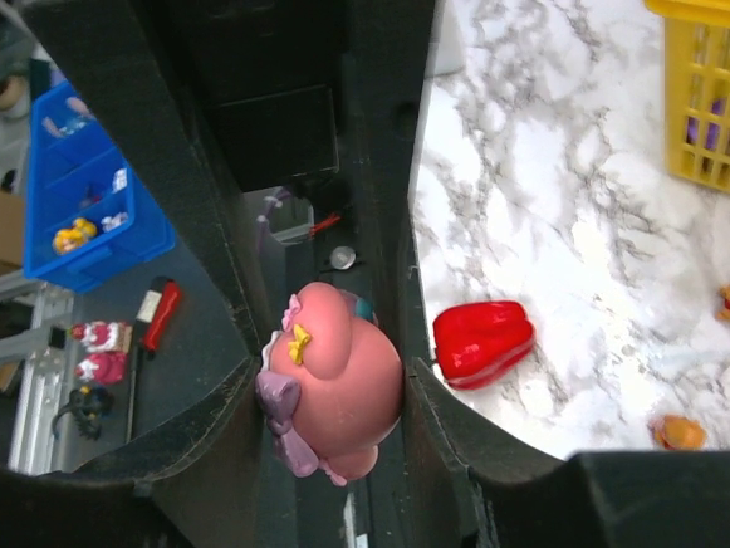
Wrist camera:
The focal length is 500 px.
Query: the pink toy near (329,381) how wide
[A] 2.0 centimeters
[B] 8.4 centimeters
[C] 4.1 centimeters
[D] 1.0 centimeters
Result: [C]
Query: Work out how far the pink toy near (329,381) is from the pink figurine near (103,368).
[A] 60.1 centimeters
[B] 112.8 centimeters
Result: [A]
Query: What's the camera's distance to the pink figurine near (103,368)?
[A] 105.4 centimeters
[B] 63.0 centimeters
[C] 176.4 centimeters
[D] 37.6 centimeters
Result: [B]
Query: How far is the pink toy near (329,381) from where the picture was taken?
[A] 24.4 centimeters
[B] 47.7 centimeters
[C] 93.4 centimeters
[D] 12.4 centimeters
Result: [D]
